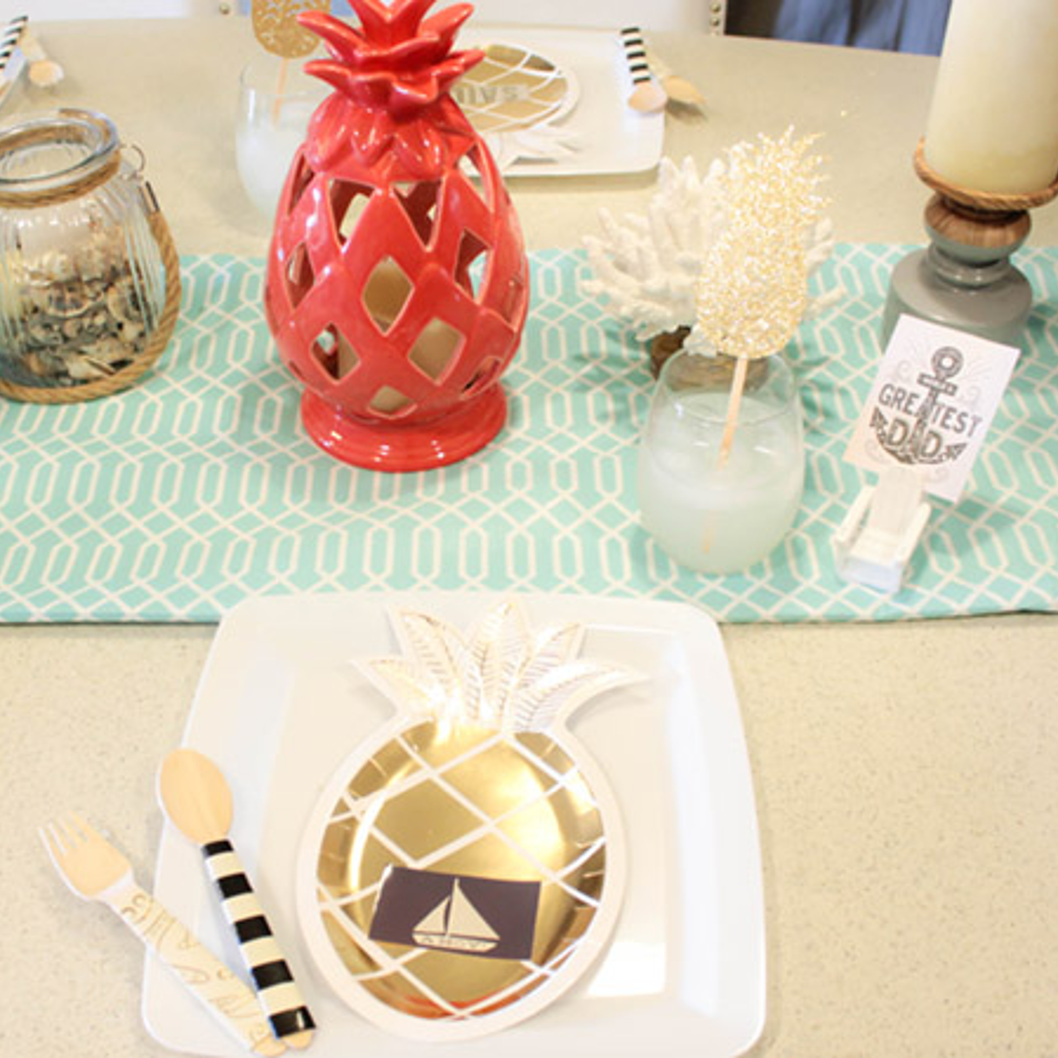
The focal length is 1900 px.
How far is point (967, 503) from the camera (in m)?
1.145
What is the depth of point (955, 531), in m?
1.127
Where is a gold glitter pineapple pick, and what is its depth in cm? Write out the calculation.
Position in the image: (757, 260)
Edge pixels: (719, 465), (788, 130)
Apparent size = √((788 - 719)² + (465 - 130)²) = 342 px
Physical size ≈ 17.9 cm
Distance = focal length × physical size / apparent size = 1900 × 17.9 / 342 = 99.4 cm
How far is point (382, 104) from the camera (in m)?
1.046
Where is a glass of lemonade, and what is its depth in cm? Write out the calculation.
Position in the image: (712, 484)
Edge pixels: (712, 571), (729, 356)
Apparent size = √((729 - 712)² + (571 - 356)²) = 216 px
Physical size ≈ 12.2 cm
Distance = focal length × physical size / apparent size = 1900 × 12.2 / 216 = 107.3 cm
